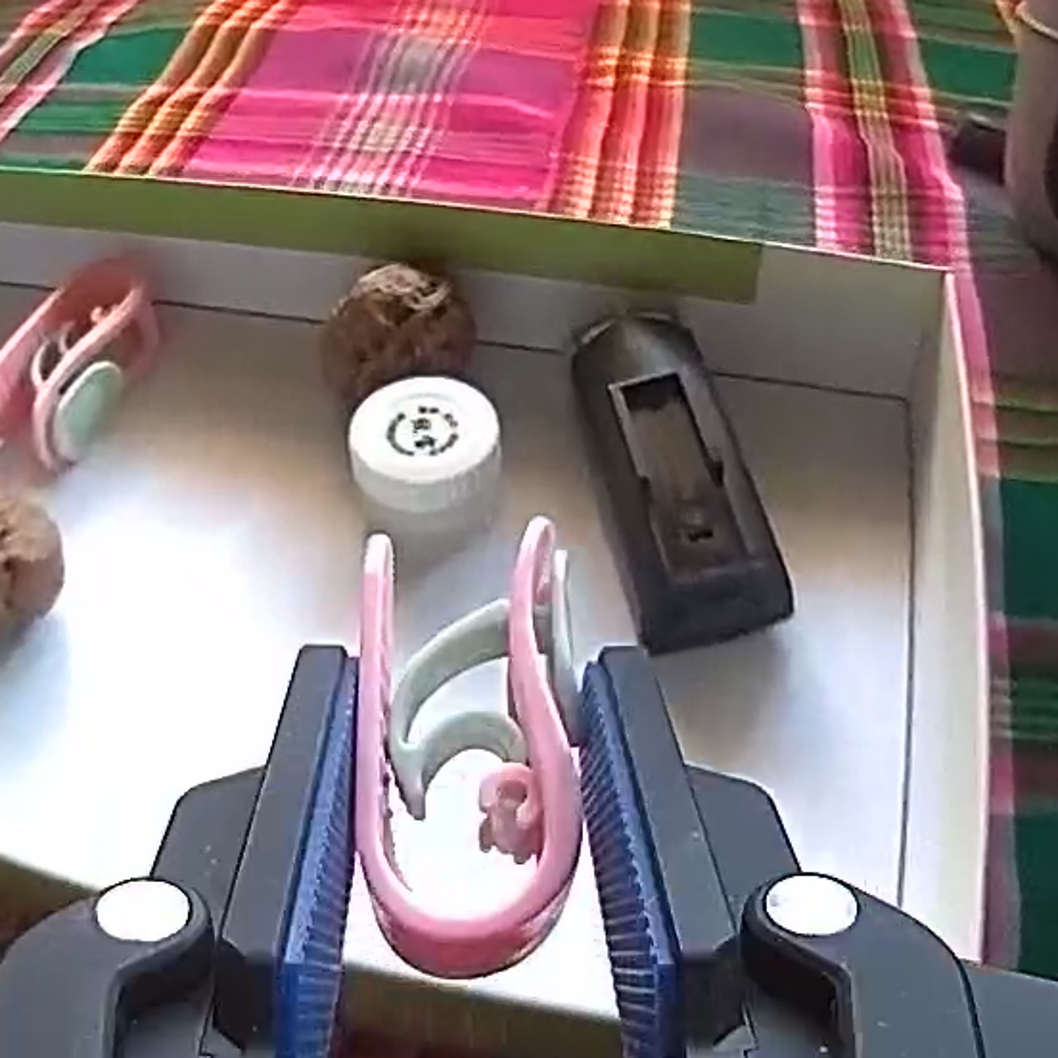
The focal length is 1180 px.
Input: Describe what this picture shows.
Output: A gripper with blue-lined jaws is around a pink and pale green clip over a shallow white box holding another similar clip, two brown rounded objects, a small white-lidded container and a long black object, with a colourful plaid cloth beyond it.
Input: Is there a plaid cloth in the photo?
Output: Yes, a colourful plaid cloth lies around the box.
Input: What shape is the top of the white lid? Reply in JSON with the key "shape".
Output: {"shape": "round"}
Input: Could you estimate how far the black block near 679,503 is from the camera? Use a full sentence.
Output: From where the picture was taken, the black block near 679,503 is about 19.2 centimetres away.
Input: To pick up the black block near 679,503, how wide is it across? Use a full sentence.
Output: For the black block near 679,503, the width is 2.4 centimetres.
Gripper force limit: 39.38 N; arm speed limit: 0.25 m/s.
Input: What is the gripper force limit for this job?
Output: The gripper force limit is 39.38 N.
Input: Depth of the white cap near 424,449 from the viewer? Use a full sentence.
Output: The depth of the white cap near 424,449 is 20.6 centimetres.
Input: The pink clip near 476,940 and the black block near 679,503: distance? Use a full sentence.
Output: The segment joining the pink clip near 476,940 and the black block near 679,503 has a length of 10.6 centimetres.
